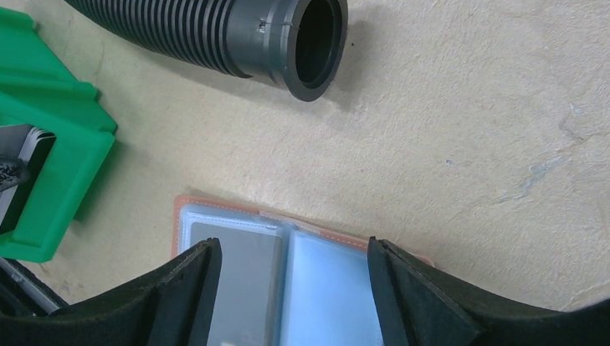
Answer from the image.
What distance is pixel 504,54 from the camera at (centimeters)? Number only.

15.8

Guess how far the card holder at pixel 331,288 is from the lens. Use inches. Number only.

7.2

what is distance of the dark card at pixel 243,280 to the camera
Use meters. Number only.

0.200

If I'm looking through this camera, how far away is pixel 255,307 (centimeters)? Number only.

20.1

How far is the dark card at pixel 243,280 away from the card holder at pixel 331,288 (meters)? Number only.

0.050

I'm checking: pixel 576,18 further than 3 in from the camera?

Yep

